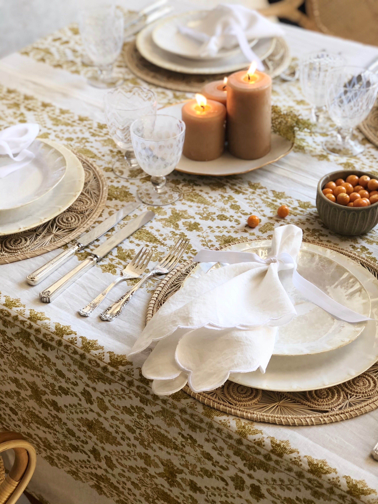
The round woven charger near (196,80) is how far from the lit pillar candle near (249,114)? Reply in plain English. Straight-line distance, the lit pillar candle near (249,114) to the round woven charger near (196,80): 32.8 centimetres.
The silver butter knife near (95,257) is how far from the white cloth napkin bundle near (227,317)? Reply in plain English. Straight-line distance, the white cloth napkin bundle near (227,317) to the silver butter knife near (95,257): 27.0 centimetres.
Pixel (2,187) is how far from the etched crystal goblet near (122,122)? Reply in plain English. Straight-line distance, the etched crystal goblet near (122,122) to pixel (2,187): 22.0 centimetres.
